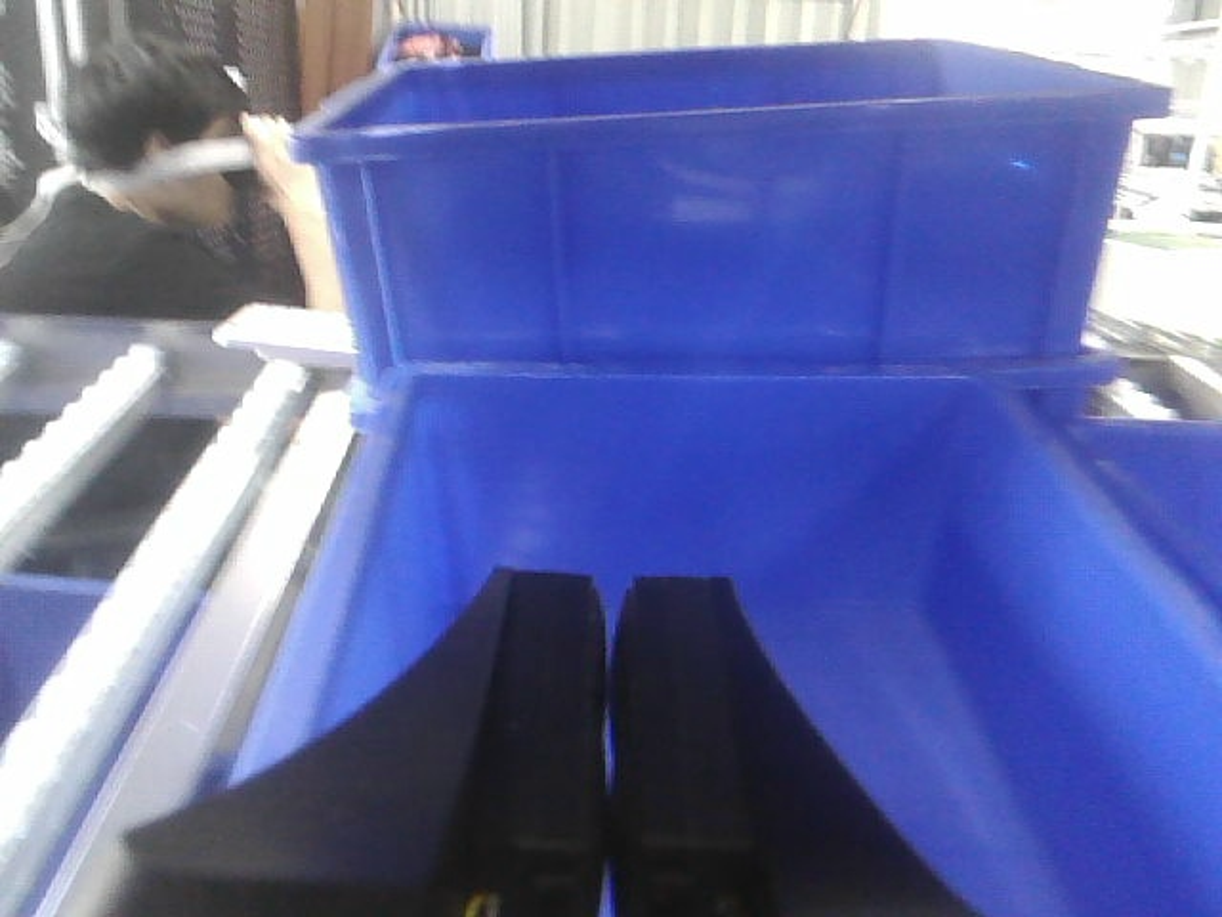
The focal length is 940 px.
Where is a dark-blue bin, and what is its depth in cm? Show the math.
Pixel: (871, 201)
Opposite edges: (333, 221), (1112, 195)
Span in the image = sqrt((1112 - 333)**2 + (221 - 195)**2) = 779 px
Physical span ~ 42.9 cm
Distance from the camera = focal length * physical span / span in the image = 940 * 42.9 / 779 = 51.8 cm
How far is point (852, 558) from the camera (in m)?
0.592
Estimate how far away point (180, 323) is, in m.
1.013
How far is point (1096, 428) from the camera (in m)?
0.562
